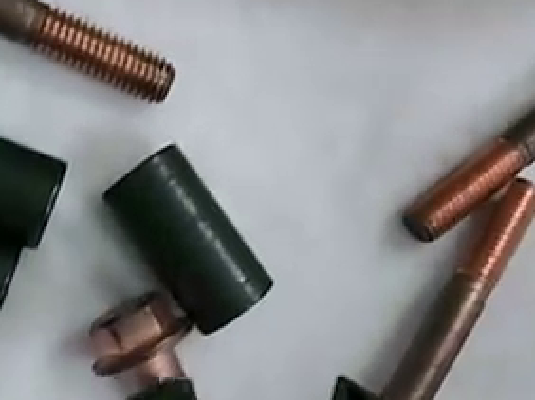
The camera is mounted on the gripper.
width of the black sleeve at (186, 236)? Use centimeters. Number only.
1.8
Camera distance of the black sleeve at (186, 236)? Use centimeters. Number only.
16.3
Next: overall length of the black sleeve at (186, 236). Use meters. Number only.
0.034
